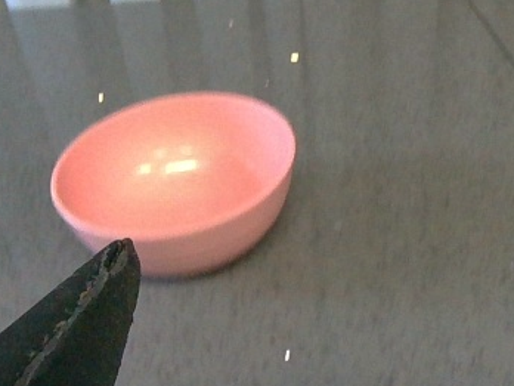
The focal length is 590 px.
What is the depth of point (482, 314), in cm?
29.1
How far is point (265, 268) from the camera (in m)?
0.33
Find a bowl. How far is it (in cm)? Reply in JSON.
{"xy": [175, 179], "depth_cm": 38.7}
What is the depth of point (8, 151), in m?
0.44
